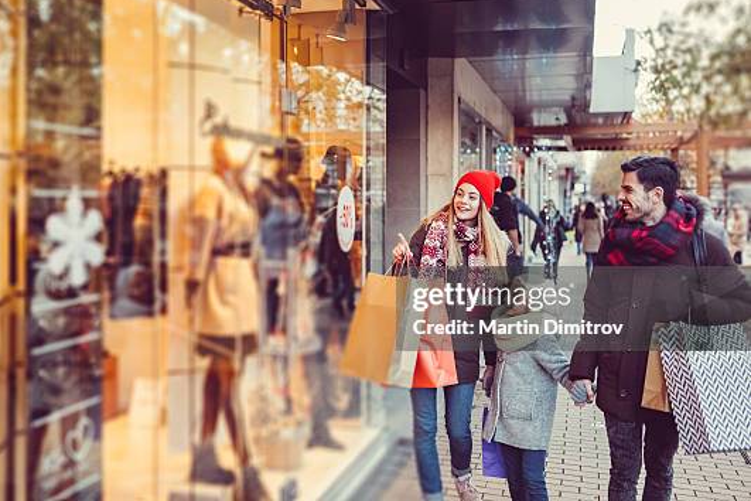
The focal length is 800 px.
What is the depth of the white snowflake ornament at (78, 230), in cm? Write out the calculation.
Endpoints: (74, 185), (74, 288)
Actual span ≈ 32.1 cm
Span in pixels = 288 - 185 = 103 px
Depth = focal length * actual span / span in pixels = 800 * 32.1 / 103 = 249.3 cm
